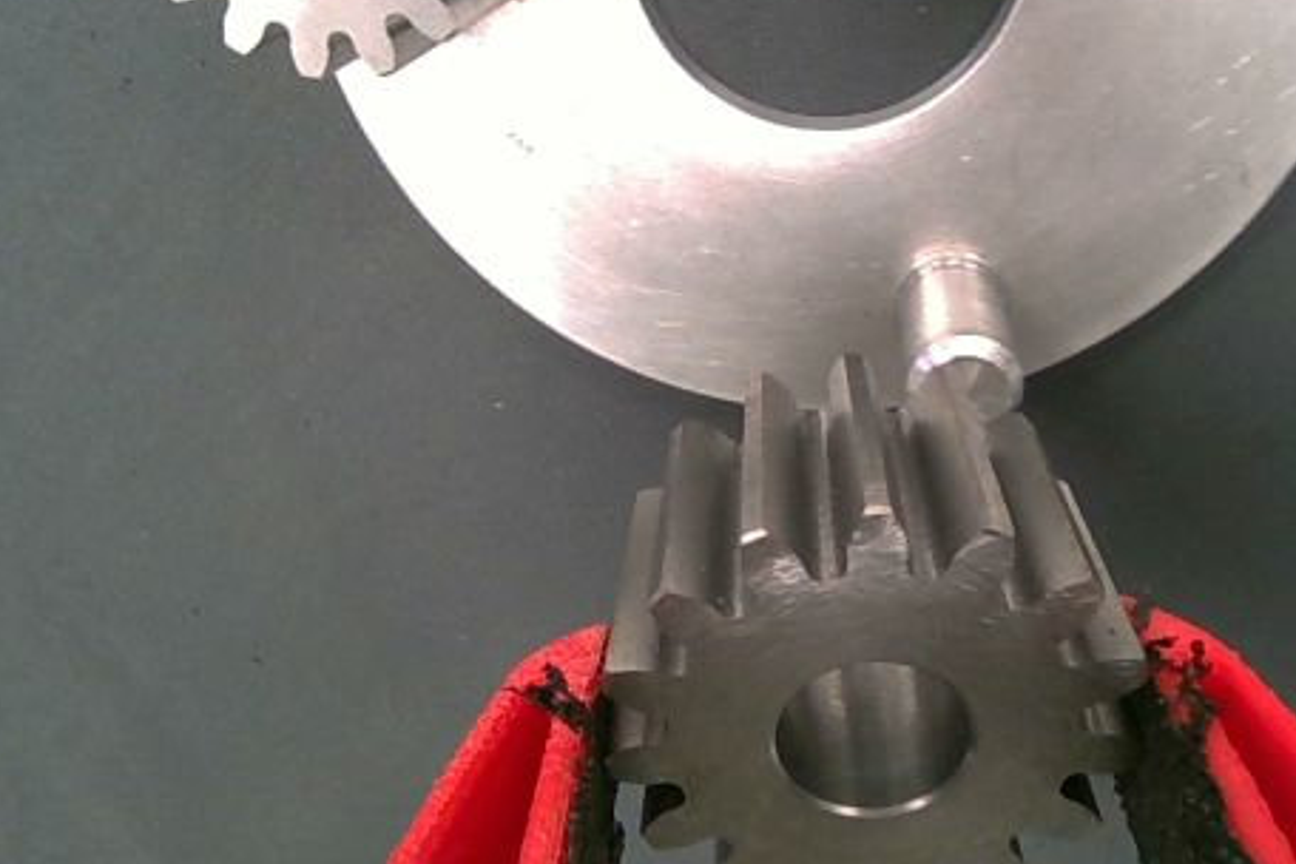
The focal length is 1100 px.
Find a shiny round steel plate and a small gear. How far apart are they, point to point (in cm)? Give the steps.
Shiny round steel plate: pixel (709, 240), depth ≈ 15.5 cm
Small gear: pixel (859, 621), depth ≈ 7.7 cm
Difference across the image ≈ 3.8 cm
Depth difference = 15.5 - 7.7 = 7.8 cm
Total distance = √(difference across the image² + depth difference²) = √(3.8² + 7.8²) = 8.7 cm
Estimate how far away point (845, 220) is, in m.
0.152
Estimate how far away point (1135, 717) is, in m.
0.083
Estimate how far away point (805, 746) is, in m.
0.087
